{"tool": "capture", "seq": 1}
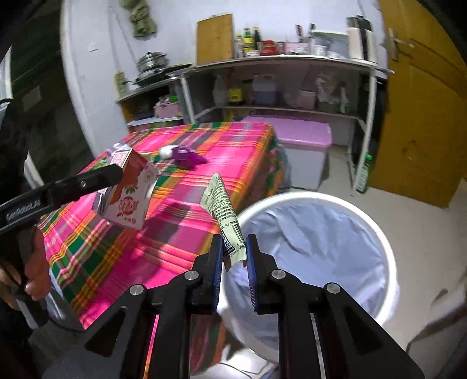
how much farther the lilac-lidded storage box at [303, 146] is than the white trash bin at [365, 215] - 56.1 centimetres
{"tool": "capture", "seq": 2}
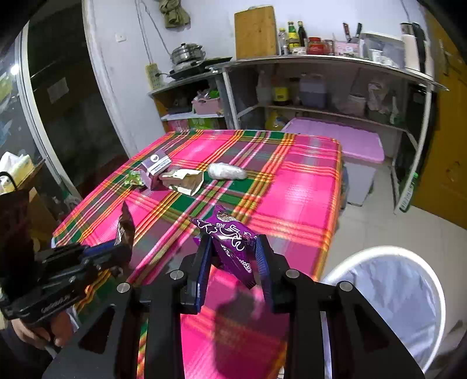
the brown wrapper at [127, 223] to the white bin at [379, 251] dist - 31.0 centimetres
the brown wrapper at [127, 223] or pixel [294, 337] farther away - the brown wrapper at [127, 223]
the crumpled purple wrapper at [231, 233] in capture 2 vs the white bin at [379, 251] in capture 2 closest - the crumpled purple wrapper
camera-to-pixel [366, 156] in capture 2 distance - 58.8 centimetres
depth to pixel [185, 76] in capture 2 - 95.6 centimetres
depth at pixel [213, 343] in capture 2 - 12.9 centimetres
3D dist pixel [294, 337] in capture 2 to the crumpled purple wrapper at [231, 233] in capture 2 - 7.2 centimetres
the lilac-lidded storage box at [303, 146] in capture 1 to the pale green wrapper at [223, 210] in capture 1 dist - 77.1 centimetres
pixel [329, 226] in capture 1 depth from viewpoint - 26.7 centimetres
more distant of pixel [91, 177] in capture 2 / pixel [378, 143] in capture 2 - pixel [91, 177] in capture 2
